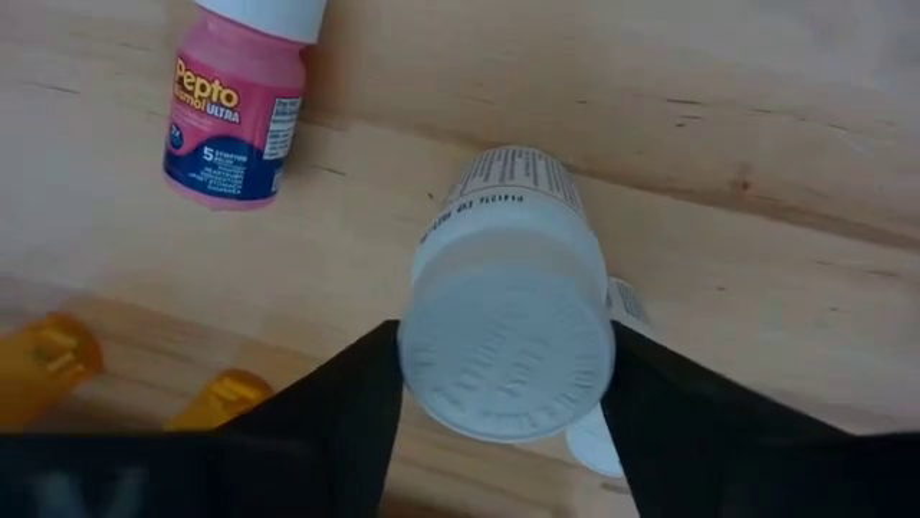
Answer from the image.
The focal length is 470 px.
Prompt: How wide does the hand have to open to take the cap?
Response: The cap is approximately 4 cm in width.

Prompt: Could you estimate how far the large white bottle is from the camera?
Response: The camera's distance to the large white bottle comes out to 9 cm.

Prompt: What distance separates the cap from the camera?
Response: The cap has a depth from the camera of 9 cm.

